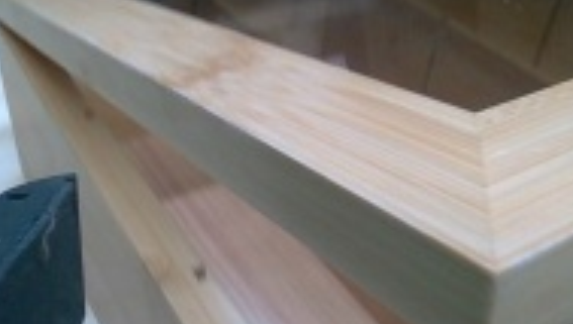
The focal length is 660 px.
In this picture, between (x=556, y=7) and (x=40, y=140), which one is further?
(x=556, y=7)

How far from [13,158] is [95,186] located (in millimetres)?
141

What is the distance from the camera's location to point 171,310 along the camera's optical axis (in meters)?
0.134

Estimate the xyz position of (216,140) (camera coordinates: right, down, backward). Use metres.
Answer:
(-0.010, -0.003, -0.094)

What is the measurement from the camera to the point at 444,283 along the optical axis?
0.063 meters

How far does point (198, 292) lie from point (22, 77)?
4.50 inches

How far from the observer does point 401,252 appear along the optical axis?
6.7 cm

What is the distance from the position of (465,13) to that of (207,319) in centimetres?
23.4

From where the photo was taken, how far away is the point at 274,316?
22.5 cm

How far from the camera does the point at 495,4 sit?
0.988ft

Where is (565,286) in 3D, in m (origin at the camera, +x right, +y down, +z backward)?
(0.026, 0.012, -0.064)

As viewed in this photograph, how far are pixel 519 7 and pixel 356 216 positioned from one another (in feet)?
0.813

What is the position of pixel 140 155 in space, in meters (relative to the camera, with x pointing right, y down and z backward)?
(-0.064, -0.003, -0.285)

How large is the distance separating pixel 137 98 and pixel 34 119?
0.329 ft

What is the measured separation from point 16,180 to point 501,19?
0.222 meters

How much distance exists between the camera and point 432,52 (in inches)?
10.75

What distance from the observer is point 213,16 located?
0.266m

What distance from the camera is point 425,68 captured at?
0.274 meters

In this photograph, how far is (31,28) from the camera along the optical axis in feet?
0.636
